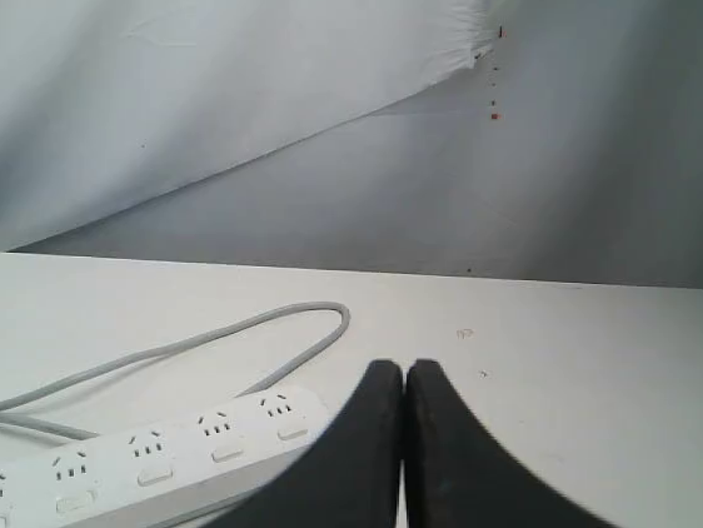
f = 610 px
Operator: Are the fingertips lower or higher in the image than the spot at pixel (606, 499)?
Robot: The fingertips are higher in the image.
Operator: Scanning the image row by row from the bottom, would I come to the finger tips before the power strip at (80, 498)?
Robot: No.
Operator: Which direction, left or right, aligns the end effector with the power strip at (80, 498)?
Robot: Looks like left.
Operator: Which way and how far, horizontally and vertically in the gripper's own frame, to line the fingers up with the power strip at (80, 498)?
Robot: You'd move 17.2 centimeters left and 16.7 centimeters down.
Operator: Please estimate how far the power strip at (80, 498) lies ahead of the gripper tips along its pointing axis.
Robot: That'd be 17.6 centimeters.
